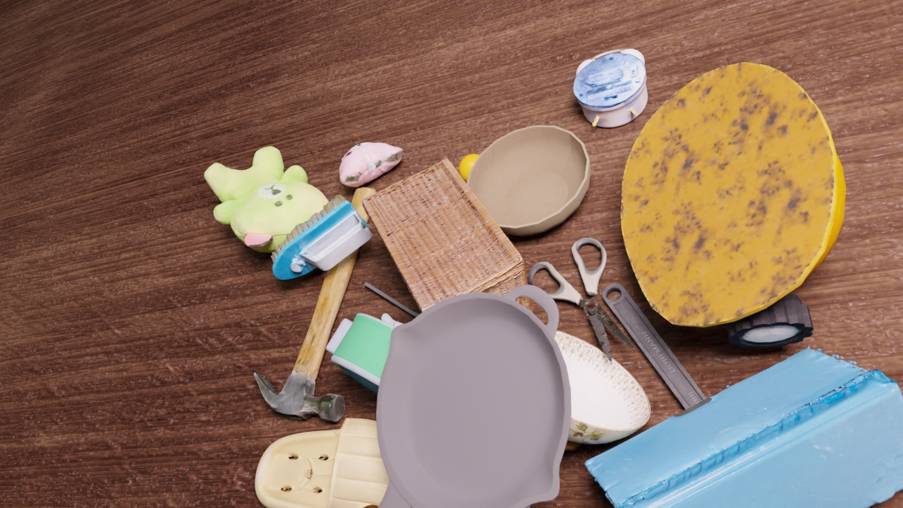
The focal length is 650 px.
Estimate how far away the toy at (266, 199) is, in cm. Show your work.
Edge pixels: (212, 163), (281, 244)
Physical size across the view ~ 15.3 cm
Size in the image = sqrt((281 - 212)**2 + (244 - 163)**2) = 106 px
Distance from the camera = focal length * physical size / size in the image = 650 * 15.3 / 106 = 93.8 cm
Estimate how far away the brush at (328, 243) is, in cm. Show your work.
Edge pixels: (275, 277), (359, 214)
Physical size across the view ~ 13.5 cm
Size in the image = sqrt((359 - 275)**2 + (277 - 214)**2) = 105 px
Distance from the camera = focal length * physical size / size in the image = 650 * 13.5 / 105 = 83.6 cm
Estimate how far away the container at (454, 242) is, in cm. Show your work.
Edge pixels: (430, 166), (500, 294)
Physical size across the view ~ 16.5 cm
Size in the image = sqrt((500 - 430)**2 + (294 - 166)**2) = 146 px
Distance from the camera = focal length * physical size / size in the image = 650 * 16.5 / 146 = 73.5 cm
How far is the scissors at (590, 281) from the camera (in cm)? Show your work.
Edge pixels: (575, 242), (633, 348)
Physical size across the view ~ 13.0 cm
Size in the image = sqrt((633 - 575)**2 + (348 - 242)**2) = 121 px
Distance from the camera = focal length * physical size / size in the image = 650 * 13.0 / 121 = 69.8 cm
